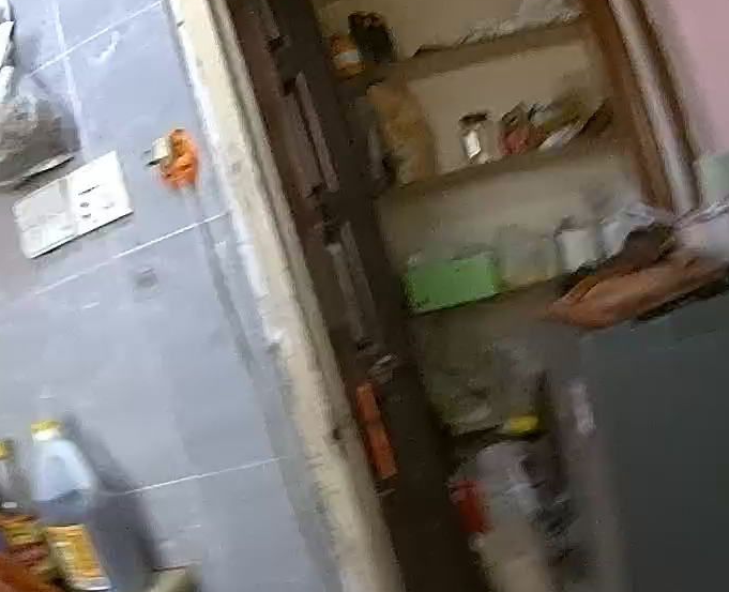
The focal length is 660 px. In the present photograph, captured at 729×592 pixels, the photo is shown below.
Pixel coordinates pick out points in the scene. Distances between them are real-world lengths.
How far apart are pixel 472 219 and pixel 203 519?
146.9 centimetres

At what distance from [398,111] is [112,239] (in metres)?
1.387

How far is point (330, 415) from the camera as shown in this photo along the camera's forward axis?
0.780 m

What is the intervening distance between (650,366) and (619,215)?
89.1 centimetres

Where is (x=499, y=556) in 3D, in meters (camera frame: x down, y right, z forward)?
(0.664, 0.355, 1.589)

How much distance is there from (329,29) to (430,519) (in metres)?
1.559

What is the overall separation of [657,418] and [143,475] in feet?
2.674

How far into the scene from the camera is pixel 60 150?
76.2 centimetres

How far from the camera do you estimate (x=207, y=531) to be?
2.609 ft

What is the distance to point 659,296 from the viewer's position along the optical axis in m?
1.059

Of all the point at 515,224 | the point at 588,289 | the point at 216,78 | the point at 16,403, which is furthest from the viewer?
the point at 515,224

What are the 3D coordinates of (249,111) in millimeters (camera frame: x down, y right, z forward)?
(-231, -137, 784)

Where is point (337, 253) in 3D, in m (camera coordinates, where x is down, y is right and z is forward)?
(-0.103, -0.063, 1.570)

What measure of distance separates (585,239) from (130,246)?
142.9 centimetres

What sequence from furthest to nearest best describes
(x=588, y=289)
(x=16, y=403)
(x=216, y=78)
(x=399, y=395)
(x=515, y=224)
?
(x=515, y=224) → (x=399, y=395) → (x=588, y=289) → (x=16, y=403) → (x=216, y=78)

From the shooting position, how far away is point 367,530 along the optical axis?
2.568ft

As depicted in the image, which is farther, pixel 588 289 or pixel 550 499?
pixel 550 499

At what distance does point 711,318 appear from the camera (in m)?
1.010

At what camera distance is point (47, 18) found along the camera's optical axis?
77.6cm

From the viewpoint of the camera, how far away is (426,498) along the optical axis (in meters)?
1.530

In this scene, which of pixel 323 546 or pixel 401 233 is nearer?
pixel 323 546

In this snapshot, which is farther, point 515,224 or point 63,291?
point 515,224

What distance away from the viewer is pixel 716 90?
133.0cm
